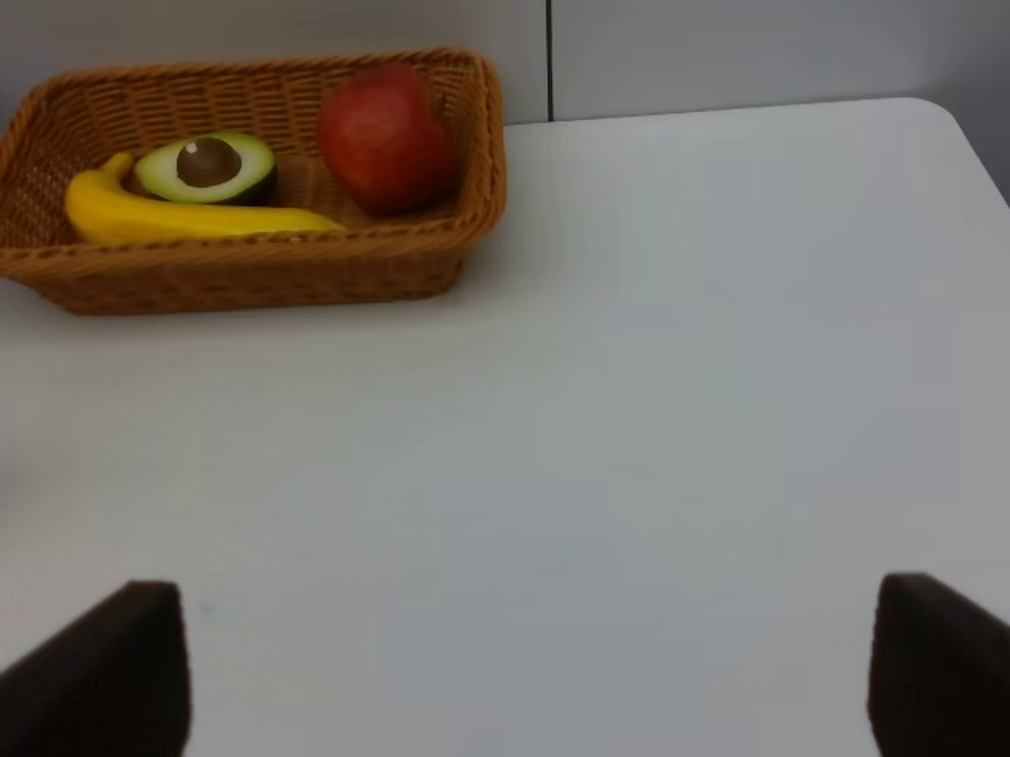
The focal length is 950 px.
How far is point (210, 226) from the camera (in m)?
0.528
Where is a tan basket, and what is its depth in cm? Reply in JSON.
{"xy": [86, 117], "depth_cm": 61.6}
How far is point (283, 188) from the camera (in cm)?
61.2
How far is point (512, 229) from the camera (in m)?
0.587
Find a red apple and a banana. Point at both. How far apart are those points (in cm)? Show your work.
Red apple: pixel (384, 142), depth ≈ 53.2 cm
Banana: pixel (106, 213), depth ≈ 54.0 cm
Offset across the image ≈ 16.2 cm
Depth offset = 54.0 - 53.2 = 0.8 cm
Straight-line distance = sqrt(offset across the image^2 + depth offset^2) = sqrt(16.2^2 + 0.8^2) = 16.2 cm
